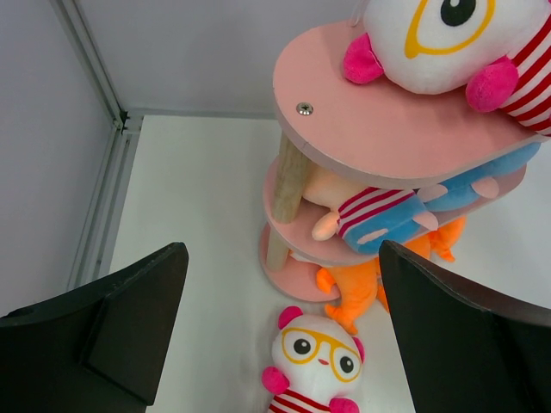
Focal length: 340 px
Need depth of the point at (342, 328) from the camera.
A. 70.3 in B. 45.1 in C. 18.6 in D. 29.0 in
C. 18.6 in
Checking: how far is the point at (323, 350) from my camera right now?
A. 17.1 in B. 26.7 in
A. 17.1 in
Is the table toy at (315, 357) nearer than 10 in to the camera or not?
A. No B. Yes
A. No
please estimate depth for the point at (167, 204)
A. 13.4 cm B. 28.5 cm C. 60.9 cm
C. 60.9 cm
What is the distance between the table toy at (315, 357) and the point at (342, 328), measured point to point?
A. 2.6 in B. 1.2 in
A. 2.6 in
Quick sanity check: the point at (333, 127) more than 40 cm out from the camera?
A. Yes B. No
B. No
